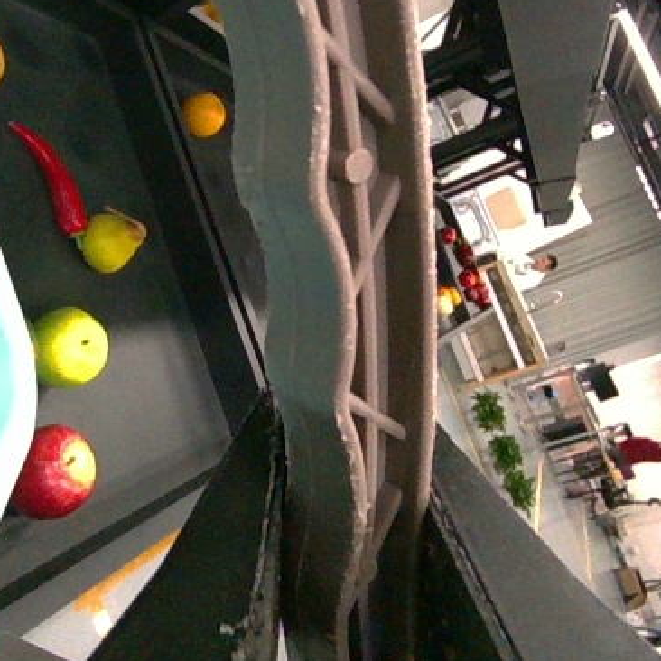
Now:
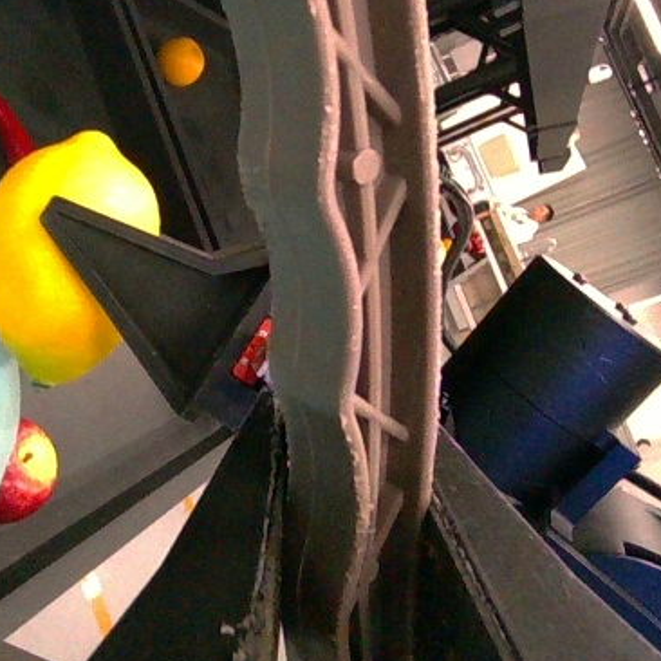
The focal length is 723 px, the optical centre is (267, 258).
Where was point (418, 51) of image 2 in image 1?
moved
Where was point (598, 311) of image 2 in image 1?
moved
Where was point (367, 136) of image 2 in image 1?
moved
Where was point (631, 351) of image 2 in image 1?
moved
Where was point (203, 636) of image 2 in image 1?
on the gripper
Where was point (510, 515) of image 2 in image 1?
on the gripper
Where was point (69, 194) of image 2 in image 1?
moved
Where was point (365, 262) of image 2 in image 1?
moved
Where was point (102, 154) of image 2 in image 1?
moved
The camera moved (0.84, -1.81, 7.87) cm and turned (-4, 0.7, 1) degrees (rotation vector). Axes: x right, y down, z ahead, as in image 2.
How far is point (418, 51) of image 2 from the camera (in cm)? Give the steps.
In image 1: it moved, so can't triangulate
Depth by eye ~ 7.1 cm
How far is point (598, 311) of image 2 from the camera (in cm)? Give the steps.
In image 1: it moved, so can't triangulate
Depth by eye ~ 22.2 cm
